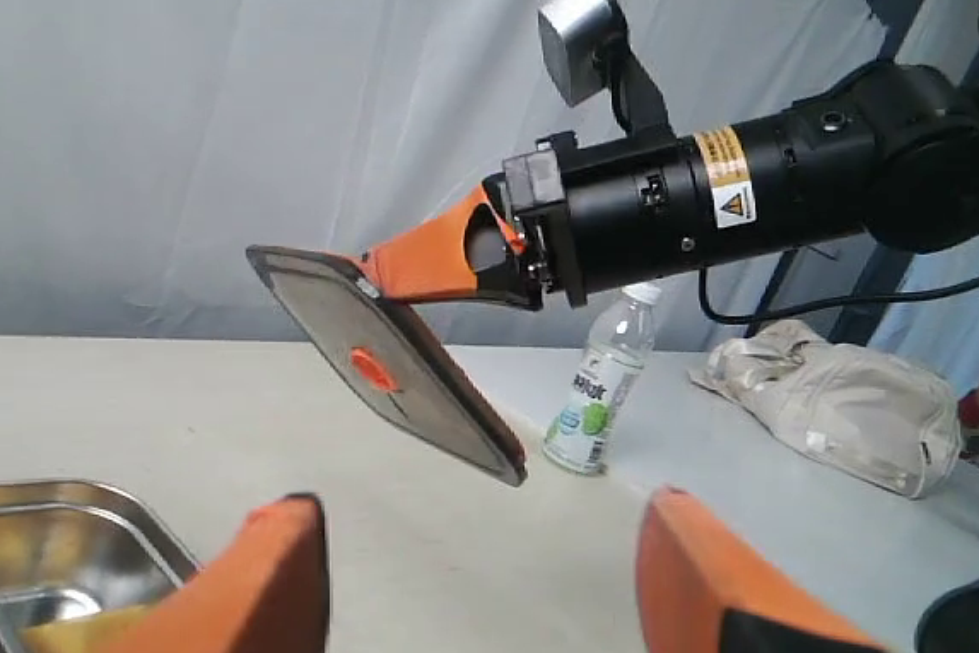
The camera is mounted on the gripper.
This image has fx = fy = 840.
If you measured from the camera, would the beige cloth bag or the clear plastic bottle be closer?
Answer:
The clear plastic bottle.
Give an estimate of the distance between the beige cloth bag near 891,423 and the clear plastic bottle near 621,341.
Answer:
70 cm.
